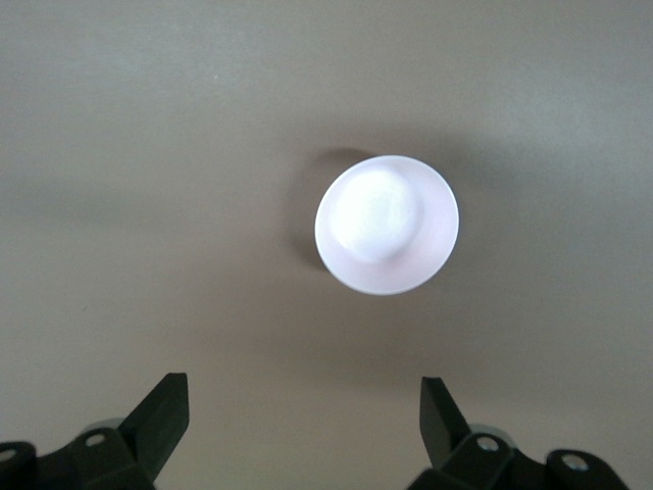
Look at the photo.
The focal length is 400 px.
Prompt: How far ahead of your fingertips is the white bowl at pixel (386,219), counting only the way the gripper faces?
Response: ~208 mm

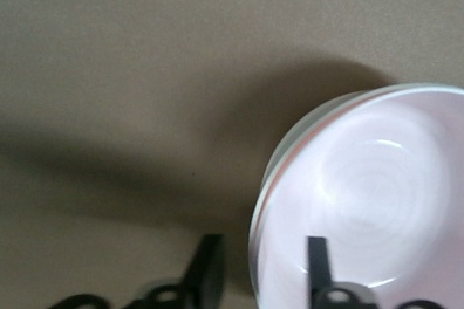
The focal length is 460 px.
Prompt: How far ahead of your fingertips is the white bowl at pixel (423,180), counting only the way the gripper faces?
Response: ~36 mm

